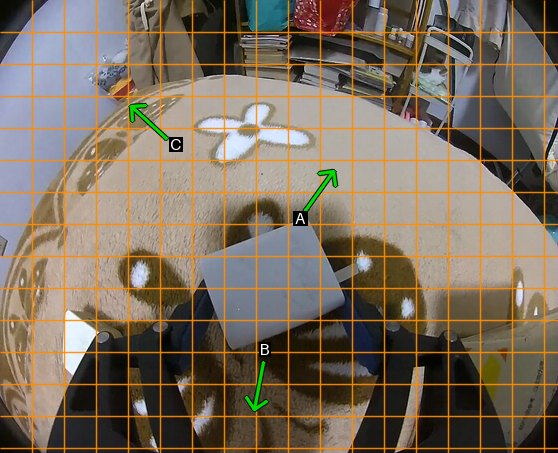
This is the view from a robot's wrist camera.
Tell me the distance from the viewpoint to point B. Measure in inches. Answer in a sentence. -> Point B sits about 3.8 inches away.
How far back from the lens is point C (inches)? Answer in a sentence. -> The camera is 10.5 inches from point C.
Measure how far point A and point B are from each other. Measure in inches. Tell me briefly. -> Roughly 7.1 inches.
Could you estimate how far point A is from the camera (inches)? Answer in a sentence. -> It's roughly 6.5 inches from the lens.
